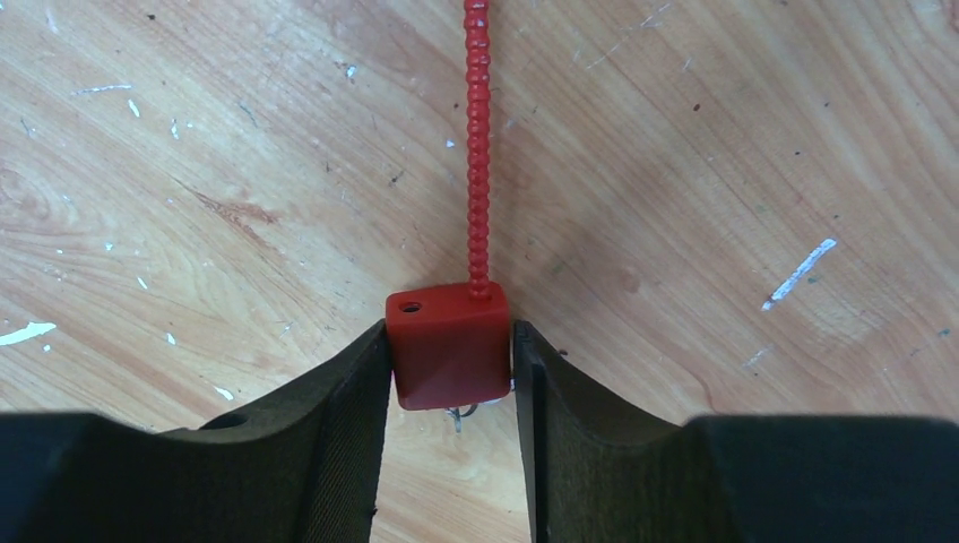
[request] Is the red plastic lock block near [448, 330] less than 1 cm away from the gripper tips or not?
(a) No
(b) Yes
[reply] (a) No
